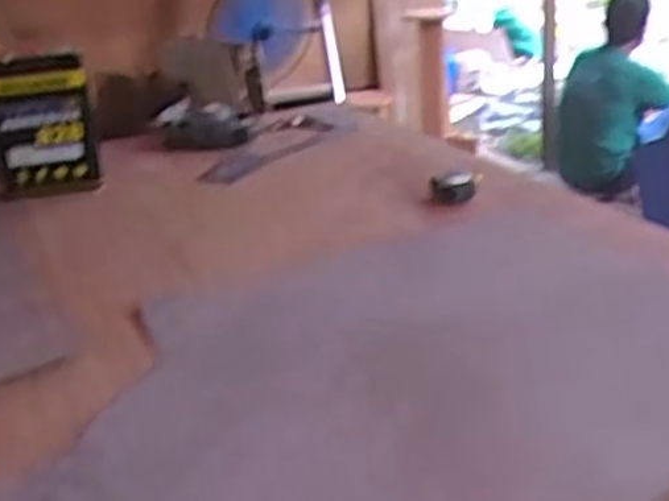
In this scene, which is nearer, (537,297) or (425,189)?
(537,297)

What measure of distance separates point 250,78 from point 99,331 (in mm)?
1235

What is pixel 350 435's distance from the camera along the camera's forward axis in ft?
2.67

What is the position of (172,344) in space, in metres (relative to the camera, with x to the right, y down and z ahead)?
(-0.182, 0.106, 0.974)

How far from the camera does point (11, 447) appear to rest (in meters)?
0.85

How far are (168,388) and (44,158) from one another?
0.88 meters

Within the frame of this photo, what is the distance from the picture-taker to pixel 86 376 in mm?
954

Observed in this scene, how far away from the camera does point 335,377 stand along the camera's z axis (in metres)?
0.92

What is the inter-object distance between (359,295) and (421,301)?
3.00 inches

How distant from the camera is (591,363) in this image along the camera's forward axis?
92.4 centimetres

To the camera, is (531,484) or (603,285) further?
(603,285)

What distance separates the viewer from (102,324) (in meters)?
1.15

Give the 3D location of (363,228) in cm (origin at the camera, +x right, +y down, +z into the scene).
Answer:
(4.7, -3.5, 141.4)

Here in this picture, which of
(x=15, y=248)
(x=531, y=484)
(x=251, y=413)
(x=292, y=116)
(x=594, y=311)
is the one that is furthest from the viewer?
(x=292, y=116)

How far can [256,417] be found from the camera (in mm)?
859

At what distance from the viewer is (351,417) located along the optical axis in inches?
33.74

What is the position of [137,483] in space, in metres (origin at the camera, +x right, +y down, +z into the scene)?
(-0.169, 0.201, 0.751)

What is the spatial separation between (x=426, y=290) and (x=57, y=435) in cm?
45.0

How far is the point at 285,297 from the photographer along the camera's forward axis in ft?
3.37

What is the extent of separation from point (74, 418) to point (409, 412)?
34.7 centimetres

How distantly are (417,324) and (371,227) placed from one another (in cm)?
40.2

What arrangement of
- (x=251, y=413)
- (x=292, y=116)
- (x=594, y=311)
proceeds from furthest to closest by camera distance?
(x=292, y=116) → (x=594, y=311) → (x=251, y=413)

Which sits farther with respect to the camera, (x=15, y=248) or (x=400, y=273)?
(x=15, y=248)
